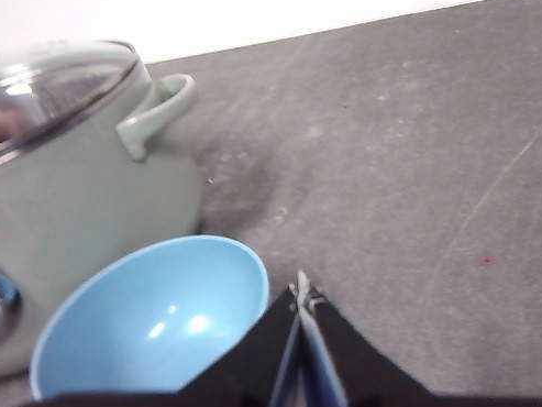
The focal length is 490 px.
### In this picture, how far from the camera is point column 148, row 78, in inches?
13.4

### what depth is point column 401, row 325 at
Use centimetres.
27.1

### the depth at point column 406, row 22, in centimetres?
68.2

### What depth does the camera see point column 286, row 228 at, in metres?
0.376

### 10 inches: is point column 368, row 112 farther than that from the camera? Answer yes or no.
Yes

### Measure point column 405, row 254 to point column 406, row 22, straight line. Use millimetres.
477

